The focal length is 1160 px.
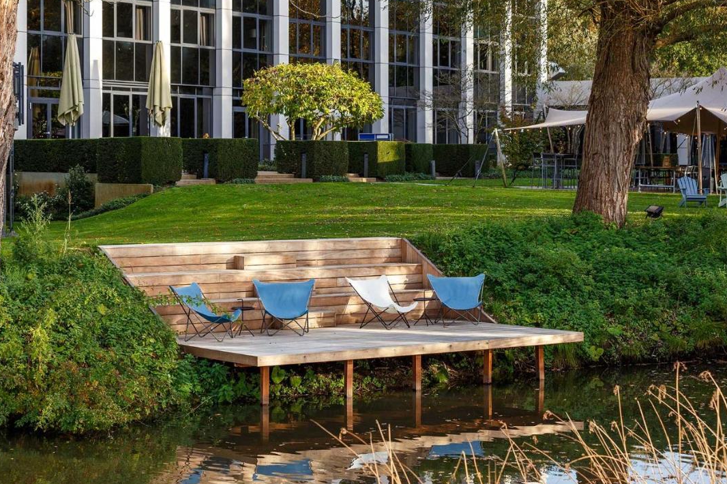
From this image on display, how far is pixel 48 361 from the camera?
1025 centimetres

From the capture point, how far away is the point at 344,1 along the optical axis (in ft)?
144

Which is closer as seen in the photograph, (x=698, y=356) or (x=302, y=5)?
(x=698, y=356)

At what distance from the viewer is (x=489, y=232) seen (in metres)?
15.9

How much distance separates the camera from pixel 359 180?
31698mm

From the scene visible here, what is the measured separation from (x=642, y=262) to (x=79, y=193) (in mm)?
14758

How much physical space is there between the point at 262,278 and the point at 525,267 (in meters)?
3.46

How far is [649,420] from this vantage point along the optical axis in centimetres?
1101

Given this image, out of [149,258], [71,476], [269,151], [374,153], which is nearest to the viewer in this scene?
[71,476]

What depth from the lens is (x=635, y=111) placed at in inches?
689

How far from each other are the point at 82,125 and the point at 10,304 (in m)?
27.0

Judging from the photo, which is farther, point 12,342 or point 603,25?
point 603,25

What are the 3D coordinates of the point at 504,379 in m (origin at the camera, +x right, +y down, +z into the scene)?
(1.59, 1.55, 13.14)

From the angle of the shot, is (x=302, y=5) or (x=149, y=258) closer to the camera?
(x=149, y=258)

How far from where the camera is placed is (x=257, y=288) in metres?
12.7

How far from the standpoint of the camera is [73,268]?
1227 centimetres

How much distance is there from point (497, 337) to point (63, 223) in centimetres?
1168

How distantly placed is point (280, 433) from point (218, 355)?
3.90 feet

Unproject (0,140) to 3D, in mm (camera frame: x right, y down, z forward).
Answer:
(-3581, -999, 11458)

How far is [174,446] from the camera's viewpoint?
32.3ft

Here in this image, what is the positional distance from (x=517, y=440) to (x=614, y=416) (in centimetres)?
149

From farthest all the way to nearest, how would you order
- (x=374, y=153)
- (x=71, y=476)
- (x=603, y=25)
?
(x=374, y=153) > (x=603, y=25) > (x=71, y=476)

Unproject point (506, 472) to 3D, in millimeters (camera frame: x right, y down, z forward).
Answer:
(1109, 1792, 9029)
